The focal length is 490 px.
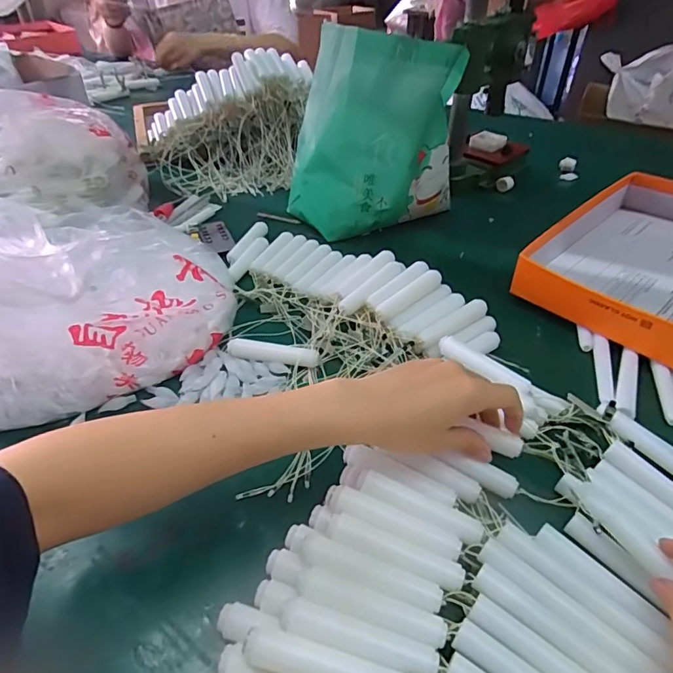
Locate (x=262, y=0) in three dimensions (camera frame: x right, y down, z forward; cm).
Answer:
(-19.7, -89.6, 131.6)

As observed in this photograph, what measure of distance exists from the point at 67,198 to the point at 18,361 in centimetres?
29.8

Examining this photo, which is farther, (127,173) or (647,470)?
(127,173)

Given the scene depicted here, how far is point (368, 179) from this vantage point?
622mm

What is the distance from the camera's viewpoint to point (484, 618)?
0.935ft

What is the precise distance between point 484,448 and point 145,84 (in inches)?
53.35

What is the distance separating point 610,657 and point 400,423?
0.172 m

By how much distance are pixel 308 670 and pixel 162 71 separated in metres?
1.415

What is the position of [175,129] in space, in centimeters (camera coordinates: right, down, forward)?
(-28.8, -37.2, 88.5)

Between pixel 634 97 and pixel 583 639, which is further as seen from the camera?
pixel 634 97

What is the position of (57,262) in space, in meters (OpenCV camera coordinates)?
(-0.200, -0.053, 0.353)

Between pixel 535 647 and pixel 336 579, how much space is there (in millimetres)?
117

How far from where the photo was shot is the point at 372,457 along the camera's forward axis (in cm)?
38.3

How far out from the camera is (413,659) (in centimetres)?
26.9

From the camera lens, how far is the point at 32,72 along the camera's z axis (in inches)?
41.99

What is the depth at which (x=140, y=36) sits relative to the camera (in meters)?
1.522

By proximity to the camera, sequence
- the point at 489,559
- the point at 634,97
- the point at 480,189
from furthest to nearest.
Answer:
the point at 634,97, the point at 480,189, the point at 489,559

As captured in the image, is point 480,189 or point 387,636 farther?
point 480,189

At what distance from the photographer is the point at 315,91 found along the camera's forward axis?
64.8 cm

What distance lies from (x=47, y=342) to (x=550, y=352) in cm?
48.7

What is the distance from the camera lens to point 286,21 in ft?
4.496

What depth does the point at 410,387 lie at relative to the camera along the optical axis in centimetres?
33.6

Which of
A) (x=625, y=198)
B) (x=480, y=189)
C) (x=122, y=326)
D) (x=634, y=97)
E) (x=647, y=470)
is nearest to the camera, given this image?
(x=647, y=470)
